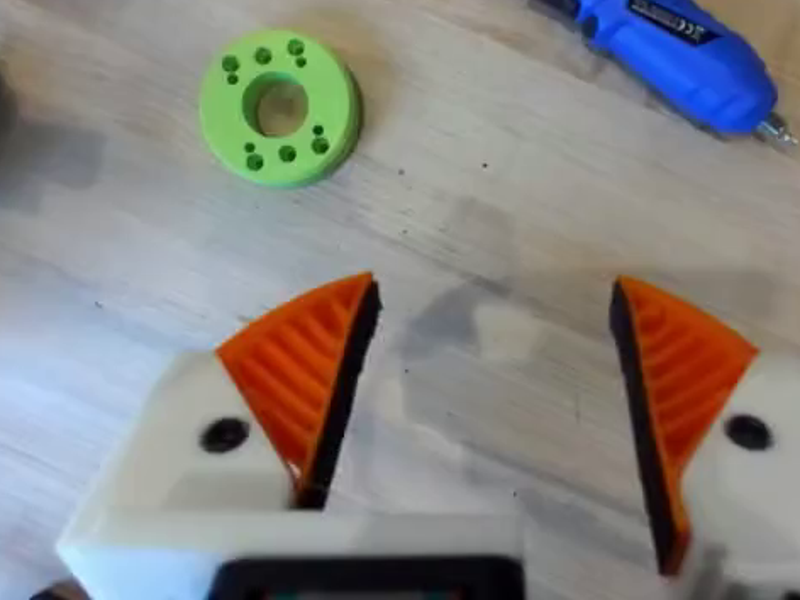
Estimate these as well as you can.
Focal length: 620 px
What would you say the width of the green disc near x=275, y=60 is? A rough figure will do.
0.09 metres
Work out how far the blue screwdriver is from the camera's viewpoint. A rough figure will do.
0.32 metres
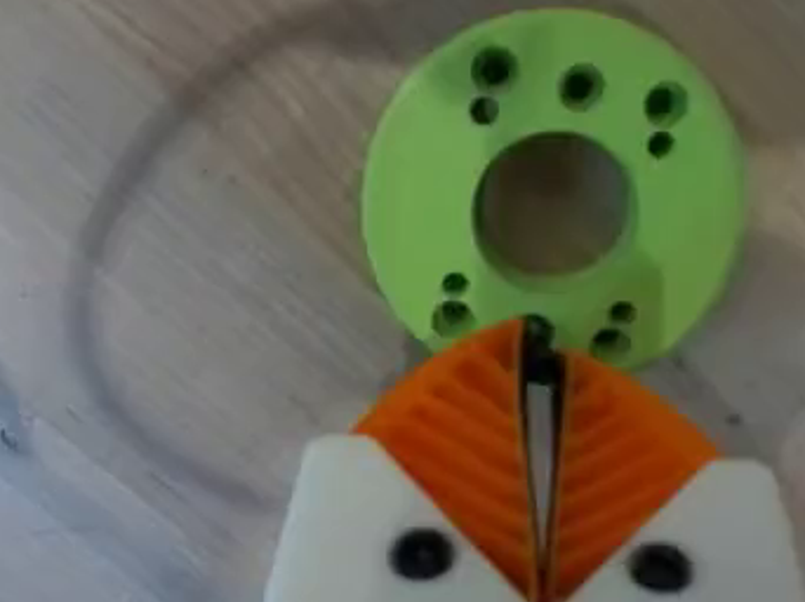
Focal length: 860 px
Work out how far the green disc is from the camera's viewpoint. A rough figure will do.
0.19 metres
